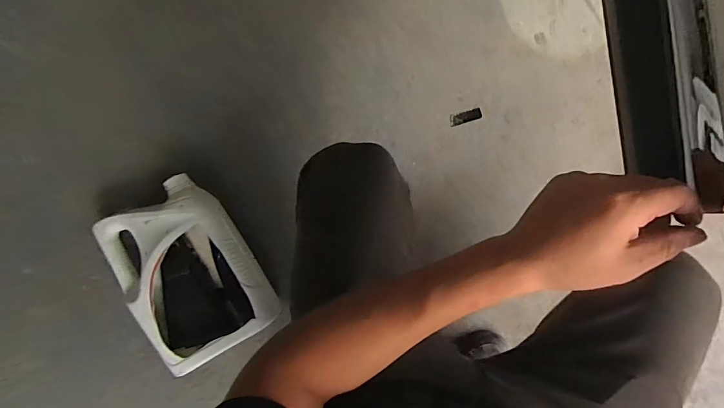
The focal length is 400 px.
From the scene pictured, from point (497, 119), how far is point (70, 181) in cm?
81.2

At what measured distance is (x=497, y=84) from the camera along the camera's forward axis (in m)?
0.747

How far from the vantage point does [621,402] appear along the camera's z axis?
43.5 cm

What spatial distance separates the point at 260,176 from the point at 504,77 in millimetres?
522

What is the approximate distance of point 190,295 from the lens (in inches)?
27.62

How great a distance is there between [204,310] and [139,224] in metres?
0.184

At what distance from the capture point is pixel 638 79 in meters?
0.361

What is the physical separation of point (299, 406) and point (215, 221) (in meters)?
0.409

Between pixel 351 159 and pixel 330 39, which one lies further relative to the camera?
pixel 330 39

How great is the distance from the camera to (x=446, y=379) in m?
0.480

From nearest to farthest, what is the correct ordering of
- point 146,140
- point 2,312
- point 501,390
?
point 501,390 → point 2,312 → point 146,140

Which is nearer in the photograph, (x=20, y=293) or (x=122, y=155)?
(x=20, y=293)

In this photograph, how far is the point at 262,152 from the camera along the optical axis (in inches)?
32.95

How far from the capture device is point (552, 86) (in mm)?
757

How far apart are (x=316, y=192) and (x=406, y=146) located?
0.307 meters

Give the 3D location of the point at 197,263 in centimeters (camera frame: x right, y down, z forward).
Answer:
(-29.6, 10.7, 70.9)

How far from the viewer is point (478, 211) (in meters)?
0.772

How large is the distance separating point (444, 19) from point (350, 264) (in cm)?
51.6

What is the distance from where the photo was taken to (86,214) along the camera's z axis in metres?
0.801

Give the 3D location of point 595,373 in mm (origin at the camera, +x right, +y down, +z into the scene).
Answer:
(267, 194, 452)

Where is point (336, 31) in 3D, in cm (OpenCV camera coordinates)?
(-4.7, -31.8, 73.1)

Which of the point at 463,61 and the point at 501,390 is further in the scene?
the point at 463,61

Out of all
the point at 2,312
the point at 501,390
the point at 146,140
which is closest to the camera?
the point at 501,390
